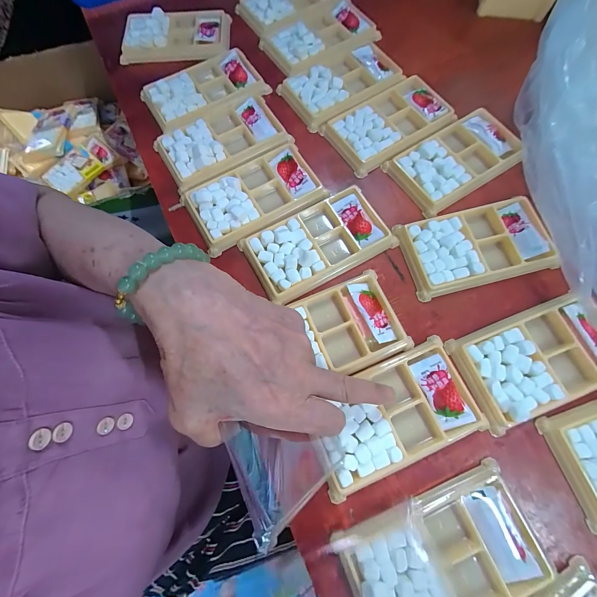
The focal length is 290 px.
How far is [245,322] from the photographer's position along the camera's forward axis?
170mm

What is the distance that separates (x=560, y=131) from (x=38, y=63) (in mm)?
863

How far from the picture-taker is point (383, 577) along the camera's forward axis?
0.661 feet

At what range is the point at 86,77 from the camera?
1.981 ft

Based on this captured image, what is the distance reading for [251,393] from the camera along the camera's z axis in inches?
6.39

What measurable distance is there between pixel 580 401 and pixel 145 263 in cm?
34.3

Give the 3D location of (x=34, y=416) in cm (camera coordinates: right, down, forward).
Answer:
(-16.6, 7.5, 18.6)

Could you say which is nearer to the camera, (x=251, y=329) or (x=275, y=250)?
(x=251, y=329)

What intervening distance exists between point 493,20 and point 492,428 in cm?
51.5

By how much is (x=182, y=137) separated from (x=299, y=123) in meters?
0.133

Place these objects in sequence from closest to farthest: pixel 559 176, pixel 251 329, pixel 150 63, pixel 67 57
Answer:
1. pixel 251 329
2. pixel 559 176
3. pixel 150 63
4. pixel 67 57

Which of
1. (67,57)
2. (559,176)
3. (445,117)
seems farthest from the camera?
(67,57)

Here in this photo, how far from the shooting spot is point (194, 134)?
1.062ft

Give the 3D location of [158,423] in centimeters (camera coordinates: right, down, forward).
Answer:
(-12.4, 11.1, 26.0)

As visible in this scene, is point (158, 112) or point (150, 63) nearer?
point (158, 112)

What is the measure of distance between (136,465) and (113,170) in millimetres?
545

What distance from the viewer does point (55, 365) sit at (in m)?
0.194

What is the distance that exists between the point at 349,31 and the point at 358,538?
54.0cm

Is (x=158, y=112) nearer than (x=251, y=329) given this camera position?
No

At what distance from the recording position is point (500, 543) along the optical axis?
0.674 ft

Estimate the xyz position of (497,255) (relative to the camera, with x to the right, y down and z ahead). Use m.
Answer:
(0.195, -0.042, 0.287)

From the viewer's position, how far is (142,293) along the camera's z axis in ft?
0.542

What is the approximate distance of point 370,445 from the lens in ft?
0.740
